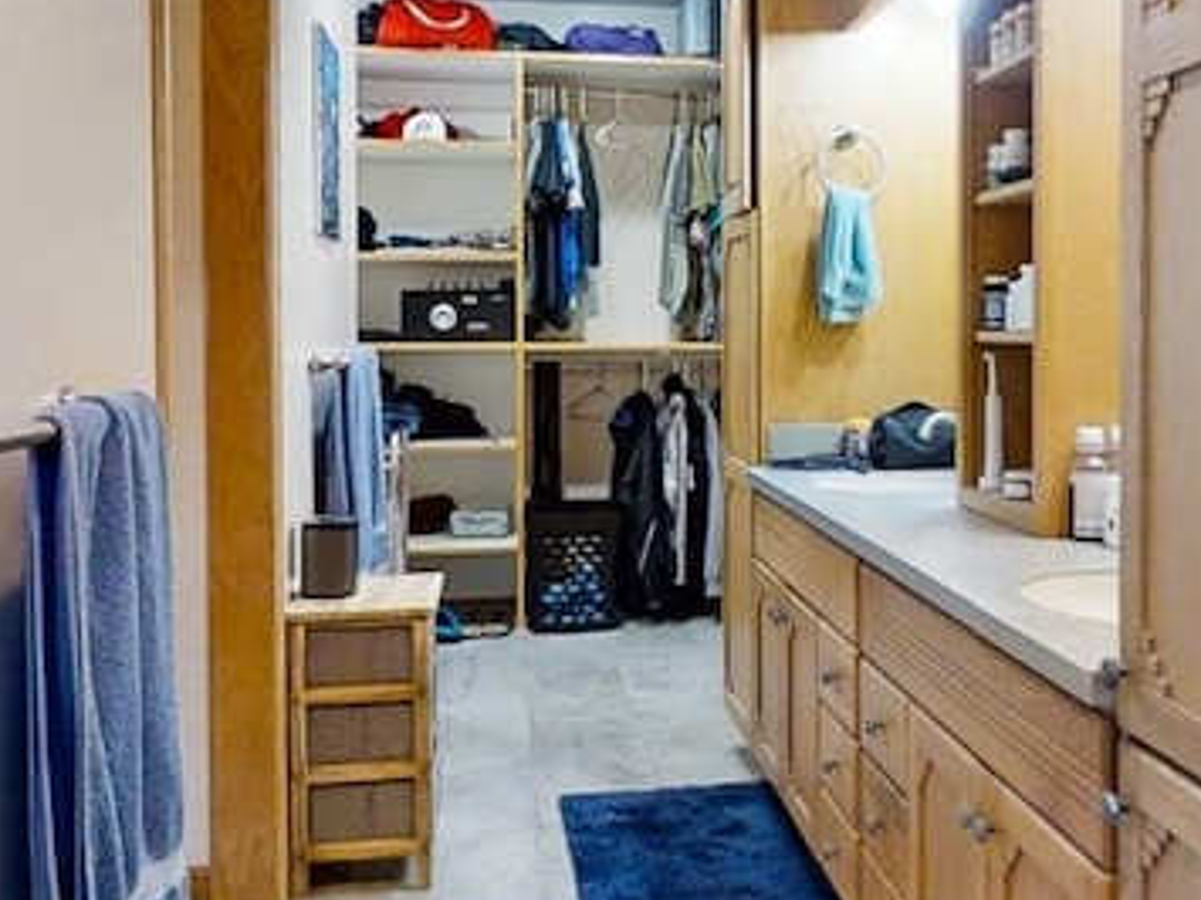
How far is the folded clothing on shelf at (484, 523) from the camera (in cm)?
514.8
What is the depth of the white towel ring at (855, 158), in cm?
355.1
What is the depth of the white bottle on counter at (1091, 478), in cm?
232.6
